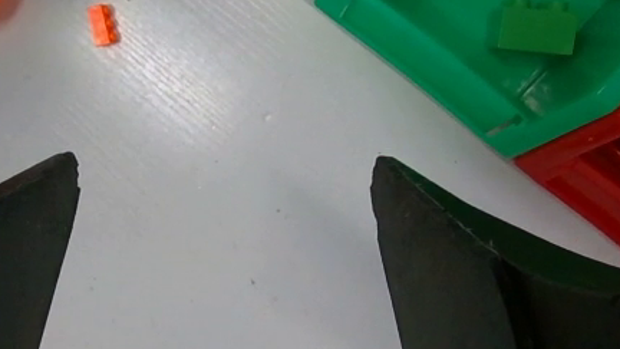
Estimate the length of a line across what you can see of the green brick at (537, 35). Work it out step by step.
Real span: about 2.0 cm
Endpoints: (536, 51), (541, 7)
Span in the image = sqrt((541 - 536)^2 + (51 - 7)^2) = 44 px
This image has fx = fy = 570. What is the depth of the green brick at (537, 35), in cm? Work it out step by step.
Distance = focal length * real span / span in the image = 570 * 2.0 / 44 = 25.9 cm
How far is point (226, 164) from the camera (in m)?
0.333
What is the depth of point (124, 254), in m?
0.357
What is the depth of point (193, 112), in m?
0.335
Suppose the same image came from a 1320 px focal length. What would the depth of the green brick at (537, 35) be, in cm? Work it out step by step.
Distance = focal length * real span / span in the image = 1320 * 2.0 / 44 = 60.0 cm
